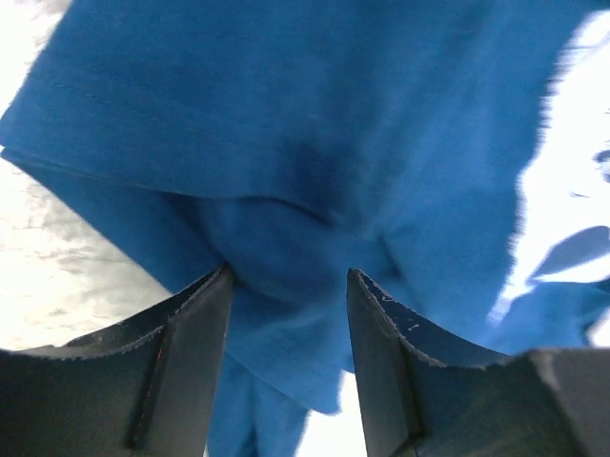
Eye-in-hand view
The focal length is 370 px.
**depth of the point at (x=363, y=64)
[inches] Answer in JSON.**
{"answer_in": 5.2}

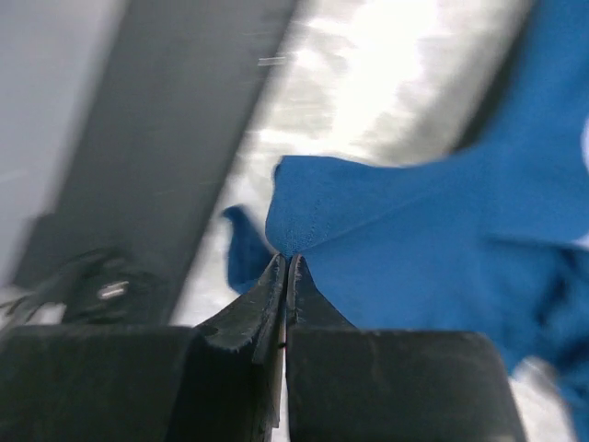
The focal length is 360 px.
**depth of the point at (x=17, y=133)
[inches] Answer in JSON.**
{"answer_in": 10.4}

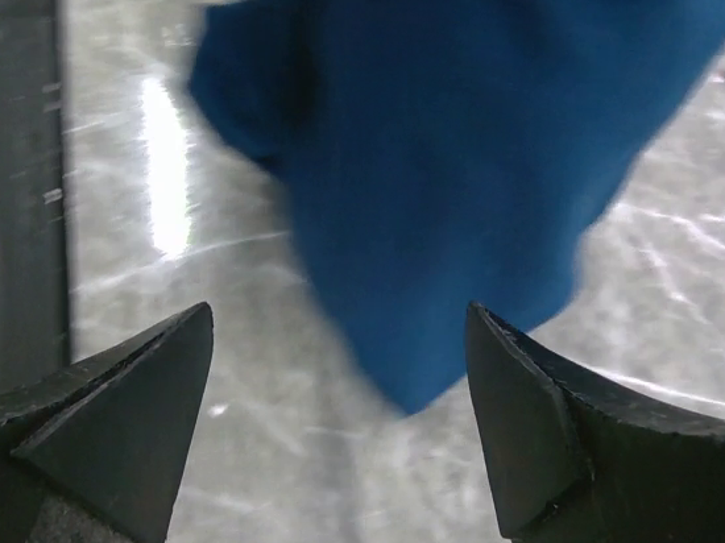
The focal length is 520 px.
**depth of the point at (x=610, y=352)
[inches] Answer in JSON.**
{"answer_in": 12.5}

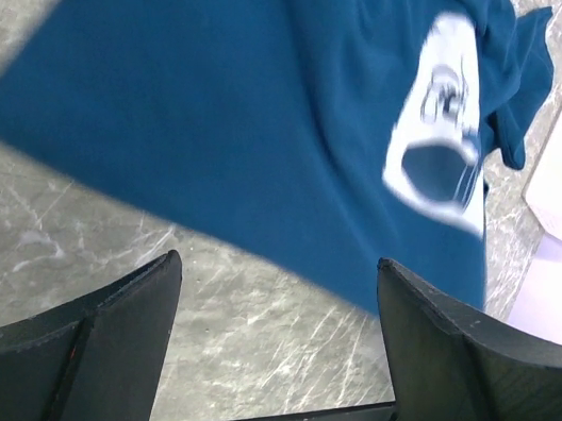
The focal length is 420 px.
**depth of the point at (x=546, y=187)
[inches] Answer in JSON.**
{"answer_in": 25.3}

